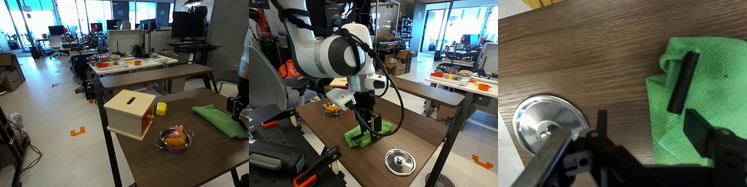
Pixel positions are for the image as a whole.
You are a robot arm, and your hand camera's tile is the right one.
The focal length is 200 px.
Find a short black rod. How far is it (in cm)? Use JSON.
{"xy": [683, 82], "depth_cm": 17.0}
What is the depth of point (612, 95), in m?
0.22
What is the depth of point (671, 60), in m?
0.18
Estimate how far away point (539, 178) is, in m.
0.08
